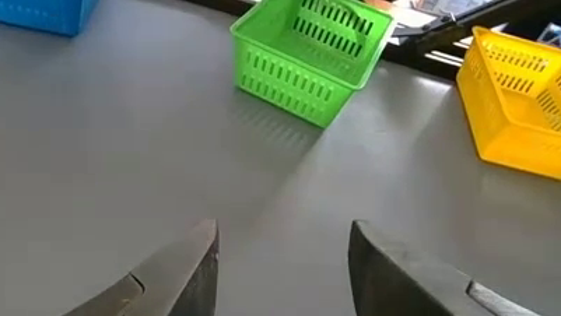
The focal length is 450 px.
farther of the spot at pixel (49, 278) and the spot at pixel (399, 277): the spot at pixel (49, 278)
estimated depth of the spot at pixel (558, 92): 19 inches
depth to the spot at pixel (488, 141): 16 inches
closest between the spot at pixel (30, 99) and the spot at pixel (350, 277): the spot at pixel (350, 277)
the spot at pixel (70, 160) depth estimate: 11 inches
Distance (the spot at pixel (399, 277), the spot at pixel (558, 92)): 20 inches
